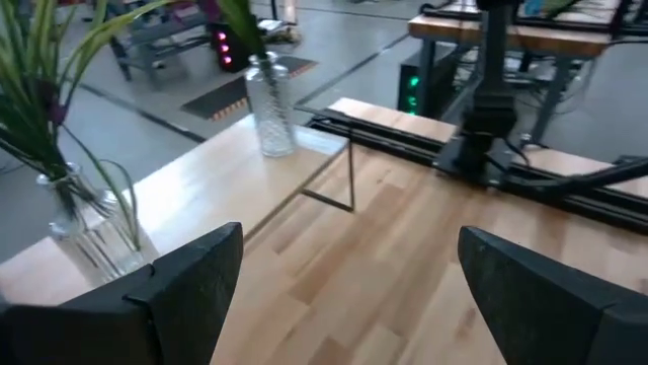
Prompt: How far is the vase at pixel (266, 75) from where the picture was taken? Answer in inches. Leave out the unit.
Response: 16.0

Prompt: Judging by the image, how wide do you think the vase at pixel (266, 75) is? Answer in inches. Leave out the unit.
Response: 2.0

